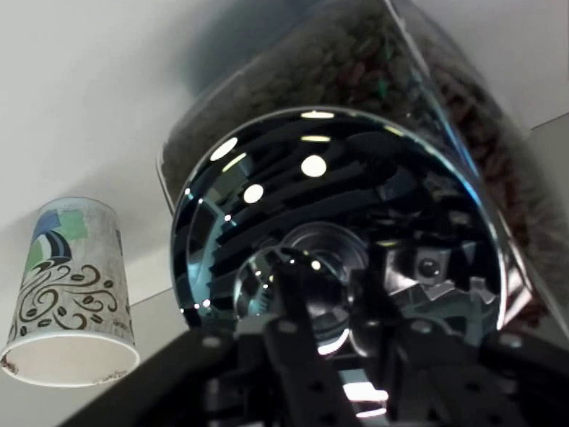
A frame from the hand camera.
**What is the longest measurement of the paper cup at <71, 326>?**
13.1 centimeters

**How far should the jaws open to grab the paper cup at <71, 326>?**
7.2 centimeters

